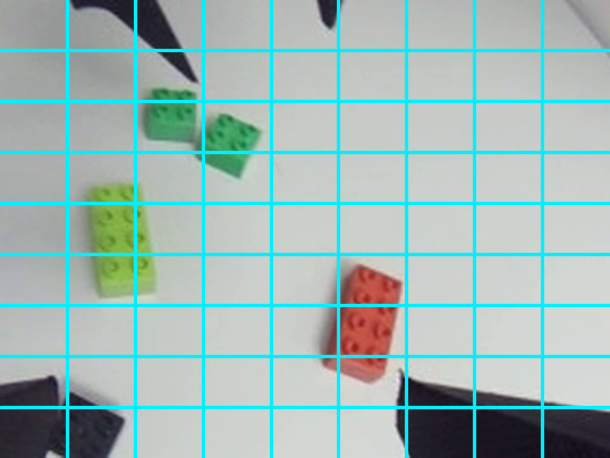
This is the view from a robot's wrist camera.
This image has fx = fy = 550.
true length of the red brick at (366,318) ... 6.5cm
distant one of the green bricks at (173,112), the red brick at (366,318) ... the green bricks
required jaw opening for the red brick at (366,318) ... 3.7cm
